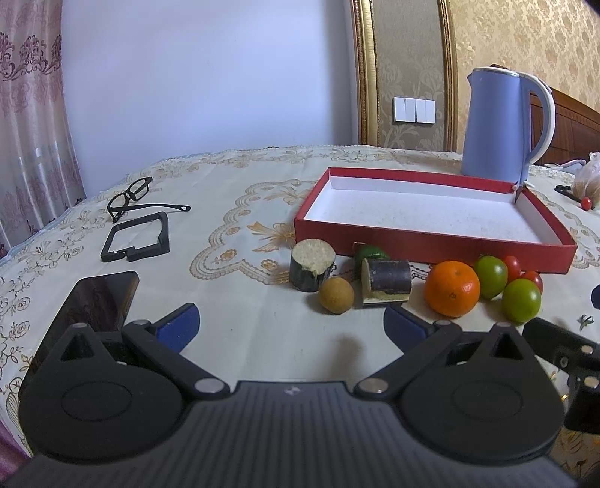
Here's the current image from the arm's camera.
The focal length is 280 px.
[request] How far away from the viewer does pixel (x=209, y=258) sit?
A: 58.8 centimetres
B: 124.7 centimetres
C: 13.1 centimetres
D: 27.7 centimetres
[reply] D
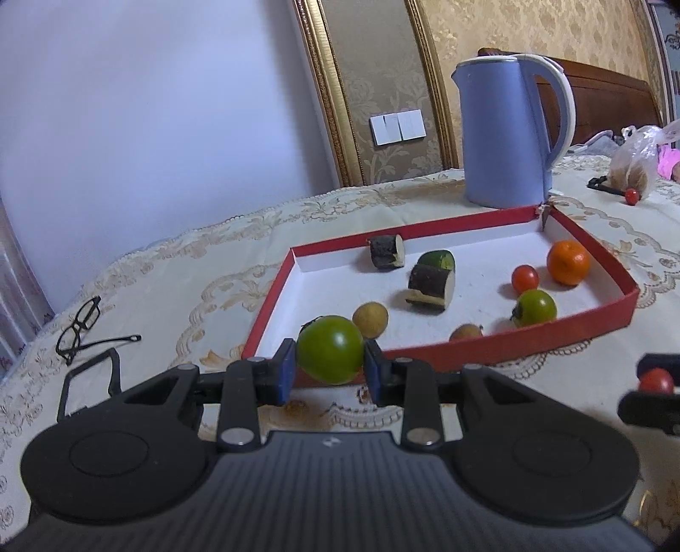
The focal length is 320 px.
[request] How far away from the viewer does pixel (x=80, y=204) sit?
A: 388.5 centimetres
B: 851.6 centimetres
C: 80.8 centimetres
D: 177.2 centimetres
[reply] C
